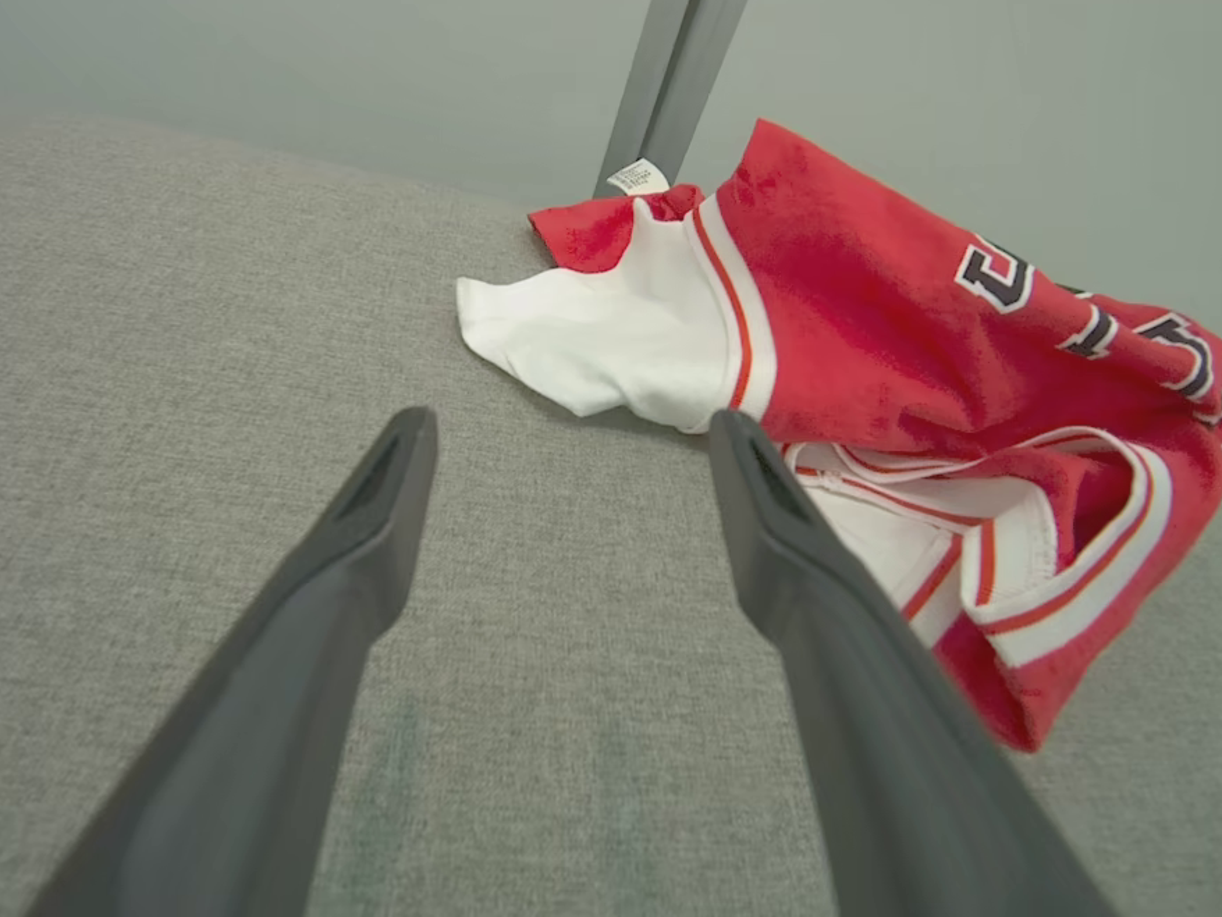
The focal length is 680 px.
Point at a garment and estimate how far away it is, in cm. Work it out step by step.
Pixel: (1001, 411)
Opposite edges: (644, 196), (1163, 577)
Span in pixels = √((1163 - 644)² + (577 - 196)²) = 644 px
True span ≈ 22.5 cm
Depth = focal length × true span / span in pixels = 680 × 22.5 / 644 = 23.8 cm
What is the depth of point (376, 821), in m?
0.132
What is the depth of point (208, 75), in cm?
56.5
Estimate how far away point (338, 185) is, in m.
0.330
